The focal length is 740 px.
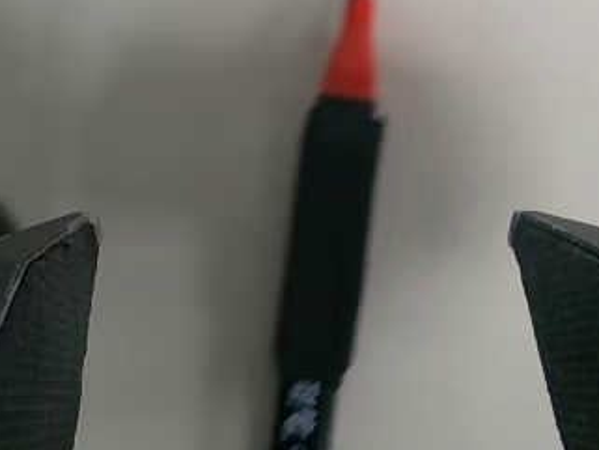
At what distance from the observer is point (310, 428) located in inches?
4.94

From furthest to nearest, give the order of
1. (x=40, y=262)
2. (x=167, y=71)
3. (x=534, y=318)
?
1. (x=167, y=71)
2. (x=534, y=318)
3. (x=40, y=262)

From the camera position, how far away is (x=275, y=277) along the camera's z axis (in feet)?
0.429

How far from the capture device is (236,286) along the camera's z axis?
13.0 centimetres

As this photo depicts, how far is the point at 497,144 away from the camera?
130mm

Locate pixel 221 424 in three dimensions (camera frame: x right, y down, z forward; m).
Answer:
(-0.014, 0.034, 0.129)

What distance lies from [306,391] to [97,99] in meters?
0.063

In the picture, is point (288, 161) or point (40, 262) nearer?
point (40, 262)

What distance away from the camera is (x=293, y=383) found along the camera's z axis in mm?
125

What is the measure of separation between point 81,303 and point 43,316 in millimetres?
19

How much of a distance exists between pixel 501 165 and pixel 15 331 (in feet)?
0.289

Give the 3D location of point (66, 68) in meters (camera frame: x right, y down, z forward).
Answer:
(-0.043, -0.029, 0.132)

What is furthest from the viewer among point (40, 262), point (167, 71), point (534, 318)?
point (167, 71)

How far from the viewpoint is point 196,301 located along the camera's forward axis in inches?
5.11

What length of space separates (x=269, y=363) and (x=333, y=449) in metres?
0.018

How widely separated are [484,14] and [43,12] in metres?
0.081

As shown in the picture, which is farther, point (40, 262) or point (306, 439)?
point (306, 439)

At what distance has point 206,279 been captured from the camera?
130mm

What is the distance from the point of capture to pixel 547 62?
0.430ft

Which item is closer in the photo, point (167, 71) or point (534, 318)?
point (534, 318)

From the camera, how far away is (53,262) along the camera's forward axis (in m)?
0.084

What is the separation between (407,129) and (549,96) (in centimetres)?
2.5

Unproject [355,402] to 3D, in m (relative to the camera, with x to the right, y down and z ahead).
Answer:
(0.009, 0.030, 0.129)
